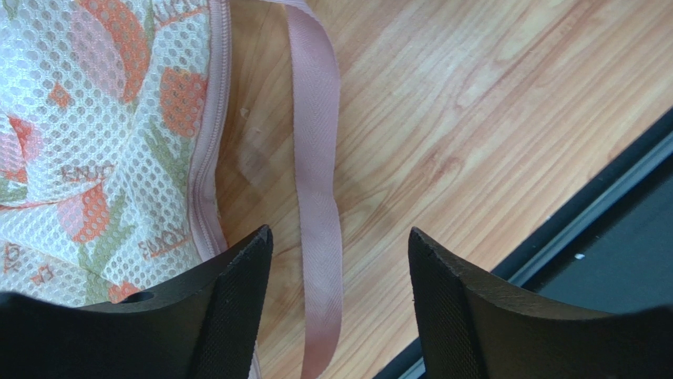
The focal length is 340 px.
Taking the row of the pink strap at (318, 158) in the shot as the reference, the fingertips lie below it.
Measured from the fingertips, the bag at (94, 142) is 4 inches away.
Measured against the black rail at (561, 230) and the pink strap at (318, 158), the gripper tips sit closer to the pink strap.
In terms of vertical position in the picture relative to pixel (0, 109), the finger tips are further down.
